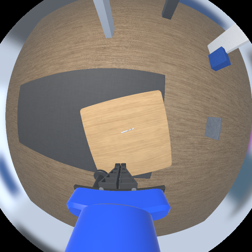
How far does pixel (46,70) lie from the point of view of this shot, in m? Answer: Approximately 1.111 m
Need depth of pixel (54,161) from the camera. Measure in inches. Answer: Approximately 51.7 in
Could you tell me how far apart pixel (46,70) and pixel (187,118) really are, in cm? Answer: Approximately 263.1 cm
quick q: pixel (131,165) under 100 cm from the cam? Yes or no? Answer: Yes
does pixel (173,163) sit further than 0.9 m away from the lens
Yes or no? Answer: Yes
